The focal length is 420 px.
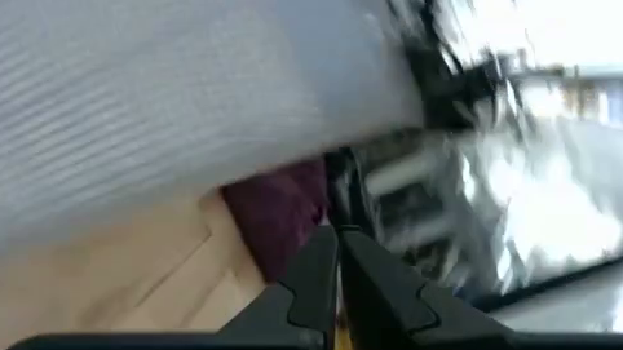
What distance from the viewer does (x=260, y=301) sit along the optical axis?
0.067 meters

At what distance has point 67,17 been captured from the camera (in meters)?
0.119

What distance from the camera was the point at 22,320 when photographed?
0.649 feet

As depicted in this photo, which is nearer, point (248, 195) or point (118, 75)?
point (118, 75)

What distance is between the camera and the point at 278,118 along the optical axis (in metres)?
0.128

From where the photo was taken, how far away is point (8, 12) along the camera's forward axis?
0.391 ft

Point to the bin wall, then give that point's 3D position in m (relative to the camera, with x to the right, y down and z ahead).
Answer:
(116,78), at (-0.059, -0.029, 0.124)

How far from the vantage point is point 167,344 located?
0.113ft

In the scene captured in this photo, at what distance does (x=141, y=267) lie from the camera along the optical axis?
0.297 metres

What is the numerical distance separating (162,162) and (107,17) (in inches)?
1.78

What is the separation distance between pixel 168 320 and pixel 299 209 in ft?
0.939

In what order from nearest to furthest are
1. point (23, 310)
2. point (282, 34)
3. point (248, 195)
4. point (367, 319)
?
point (367, 319) → point (282, 34) → point (23, 310) → point (248, 195)

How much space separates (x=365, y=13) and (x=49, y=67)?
0.095 metres

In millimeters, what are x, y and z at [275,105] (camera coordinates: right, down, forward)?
(-11, -21, 126)

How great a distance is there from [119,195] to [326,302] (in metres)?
0.100

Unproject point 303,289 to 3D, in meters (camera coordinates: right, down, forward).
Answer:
(-0.001, 0.019, 0.071)

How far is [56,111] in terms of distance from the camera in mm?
128

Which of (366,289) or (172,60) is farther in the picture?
(172,60)
